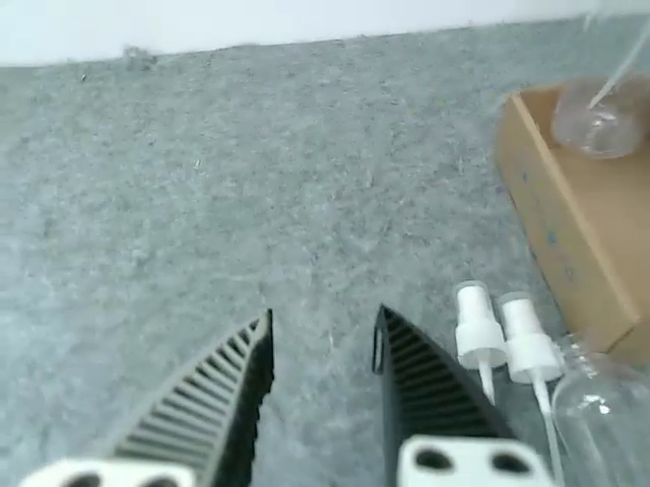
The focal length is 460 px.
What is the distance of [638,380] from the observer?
0.197m

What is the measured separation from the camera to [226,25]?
0.396m

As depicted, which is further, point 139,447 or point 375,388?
point 375,388

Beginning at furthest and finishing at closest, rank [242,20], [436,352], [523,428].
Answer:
[242,20], [523,428], [436,352]

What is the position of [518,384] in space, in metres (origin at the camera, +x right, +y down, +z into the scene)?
(0.087, 0.061, 0.205)

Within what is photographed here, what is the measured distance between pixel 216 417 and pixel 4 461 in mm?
194

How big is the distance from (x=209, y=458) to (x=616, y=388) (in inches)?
7.43

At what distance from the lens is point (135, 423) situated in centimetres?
8.5

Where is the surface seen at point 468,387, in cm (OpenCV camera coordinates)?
(3.1, 3.0, 9.7)

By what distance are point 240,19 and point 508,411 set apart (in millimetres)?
362

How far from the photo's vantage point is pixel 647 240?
9.38 inches

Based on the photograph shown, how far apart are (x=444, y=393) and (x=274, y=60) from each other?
0.321 m

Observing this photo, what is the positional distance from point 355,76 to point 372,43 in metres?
0.043

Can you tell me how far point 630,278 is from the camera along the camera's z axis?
228mm

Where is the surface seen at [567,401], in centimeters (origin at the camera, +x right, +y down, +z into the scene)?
(10.5, 6.7, 19.9)

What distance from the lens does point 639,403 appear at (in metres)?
0.193

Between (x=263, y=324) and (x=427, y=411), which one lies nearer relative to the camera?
(x=427, y=411)

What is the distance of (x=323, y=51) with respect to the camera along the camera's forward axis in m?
0.359

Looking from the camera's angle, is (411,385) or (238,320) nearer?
(411,385)

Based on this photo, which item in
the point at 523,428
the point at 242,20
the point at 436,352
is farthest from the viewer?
the point at 242,20

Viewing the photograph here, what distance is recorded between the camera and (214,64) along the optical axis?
0.364m

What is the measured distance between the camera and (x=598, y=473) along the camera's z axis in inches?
7.20

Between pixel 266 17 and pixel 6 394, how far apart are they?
0.333m
